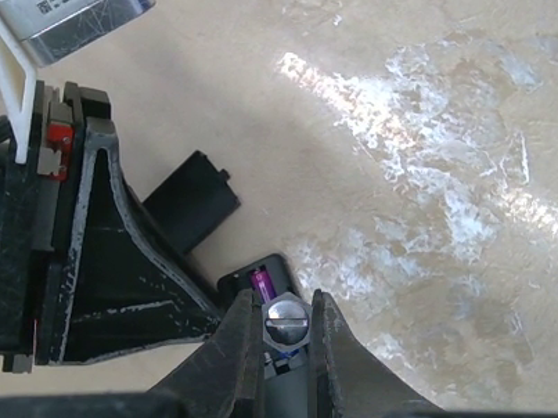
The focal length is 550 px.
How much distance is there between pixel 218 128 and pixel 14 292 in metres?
0.14

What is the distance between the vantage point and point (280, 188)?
10.96 inches

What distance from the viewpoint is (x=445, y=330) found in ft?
0.79

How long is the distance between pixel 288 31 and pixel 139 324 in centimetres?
16.5

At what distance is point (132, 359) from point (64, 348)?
95 millimetres

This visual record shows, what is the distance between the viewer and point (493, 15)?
0.25 meters

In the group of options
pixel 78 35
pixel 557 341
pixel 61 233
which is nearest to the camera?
pixel 78 35

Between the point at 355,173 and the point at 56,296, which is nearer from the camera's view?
the point at 56,296

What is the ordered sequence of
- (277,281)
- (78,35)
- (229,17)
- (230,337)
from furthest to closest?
(229,17) → (277,281) → (78,35) → (230,337)

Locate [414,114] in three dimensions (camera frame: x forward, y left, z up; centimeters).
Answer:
(25.8, -6.4, 4.5)

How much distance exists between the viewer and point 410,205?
9.99 inches

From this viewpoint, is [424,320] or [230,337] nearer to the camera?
[230,337]

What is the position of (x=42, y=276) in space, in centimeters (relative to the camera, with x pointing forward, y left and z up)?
(19.6, 8.5, -2.4)

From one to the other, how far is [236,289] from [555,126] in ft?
0.54

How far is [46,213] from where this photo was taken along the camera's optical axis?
189 mm

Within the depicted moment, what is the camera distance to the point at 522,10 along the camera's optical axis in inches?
9.66

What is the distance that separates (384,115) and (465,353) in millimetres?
117

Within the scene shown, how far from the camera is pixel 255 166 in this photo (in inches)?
11.23

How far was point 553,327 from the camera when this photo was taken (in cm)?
22.6

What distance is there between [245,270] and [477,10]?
16.5 cm

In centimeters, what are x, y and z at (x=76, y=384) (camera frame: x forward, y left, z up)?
(31.2, 11.7, -10.2)

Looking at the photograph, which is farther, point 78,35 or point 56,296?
point 56,296

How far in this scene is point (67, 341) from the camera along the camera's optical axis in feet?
0.70
